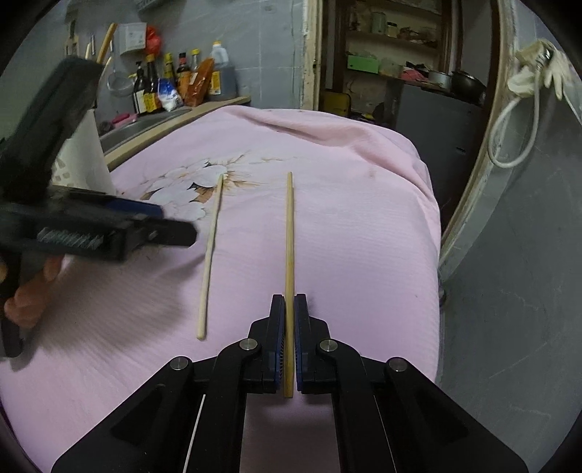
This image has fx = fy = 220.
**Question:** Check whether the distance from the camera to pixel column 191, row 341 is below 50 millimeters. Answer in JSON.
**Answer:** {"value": false}

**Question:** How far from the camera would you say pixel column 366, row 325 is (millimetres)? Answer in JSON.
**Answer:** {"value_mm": 119}

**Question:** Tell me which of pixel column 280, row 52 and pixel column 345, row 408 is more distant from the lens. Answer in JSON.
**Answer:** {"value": "pixel column 280, row 52"}

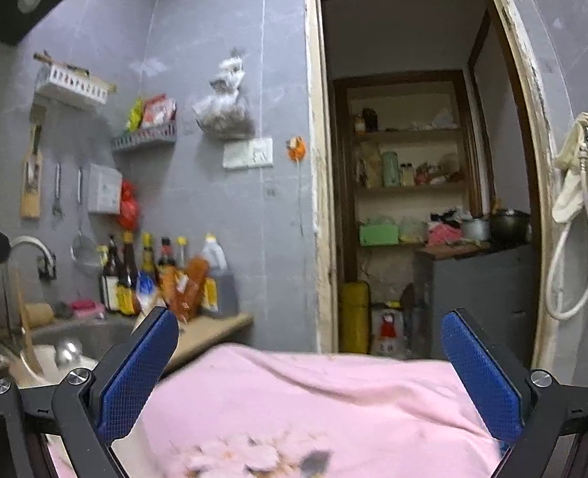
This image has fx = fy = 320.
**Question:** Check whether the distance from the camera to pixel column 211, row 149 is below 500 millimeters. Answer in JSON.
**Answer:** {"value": false}

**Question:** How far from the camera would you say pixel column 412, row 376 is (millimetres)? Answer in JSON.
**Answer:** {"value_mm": 442}

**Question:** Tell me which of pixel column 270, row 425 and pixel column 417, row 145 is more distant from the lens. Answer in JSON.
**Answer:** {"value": "pixel column 417, row 145"}

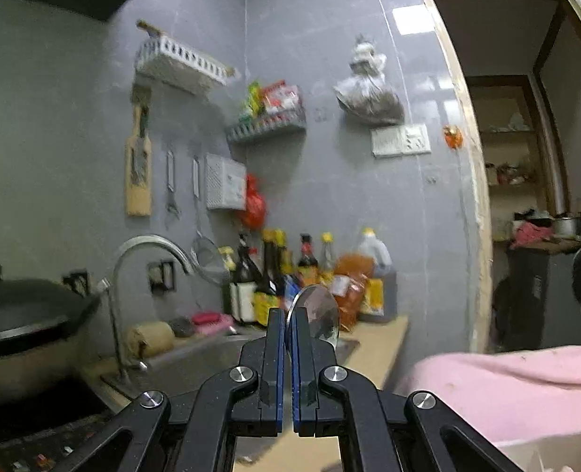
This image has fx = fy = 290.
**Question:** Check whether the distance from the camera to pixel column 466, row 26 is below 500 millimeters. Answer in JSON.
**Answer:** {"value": false}

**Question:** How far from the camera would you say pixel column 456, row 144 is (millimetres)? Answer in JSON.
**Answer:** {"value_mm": 691}

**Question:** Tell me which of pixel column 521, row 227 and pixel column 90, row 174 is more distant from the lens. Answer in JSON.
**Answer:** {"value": "pixel column 521, row 227"}

